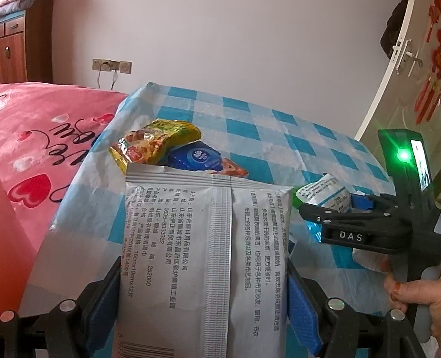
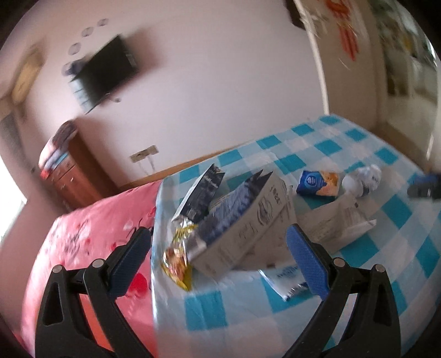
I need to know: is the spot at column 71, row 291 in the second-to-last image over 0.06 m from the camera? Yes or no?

Yes.

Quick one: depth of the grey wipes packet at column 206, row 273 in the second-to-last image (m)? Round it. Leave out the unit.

0.1

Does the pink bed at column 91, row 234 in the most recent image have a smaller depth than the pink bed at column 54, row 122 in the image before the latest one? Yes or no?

No.

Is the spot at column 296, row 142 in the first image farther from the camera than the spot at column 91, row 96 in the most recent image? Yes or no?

No.

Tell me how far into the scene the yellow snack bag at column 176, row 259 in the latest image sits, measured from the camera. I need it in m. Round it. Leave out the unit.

0.2

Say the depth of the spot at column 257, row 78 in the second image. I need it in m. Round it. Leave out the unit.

1.2

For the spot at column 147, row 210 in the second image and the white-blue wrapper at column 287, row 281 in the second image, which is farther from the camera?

spot at column 147, row 210 in the second image

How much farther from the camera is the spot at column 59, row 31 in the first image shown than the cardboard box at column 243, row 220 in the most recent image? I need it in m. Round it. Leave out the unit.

1.1

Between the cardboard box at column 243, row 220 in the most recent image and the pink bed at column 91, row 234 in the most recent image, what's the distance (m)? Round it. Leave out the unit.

0.8

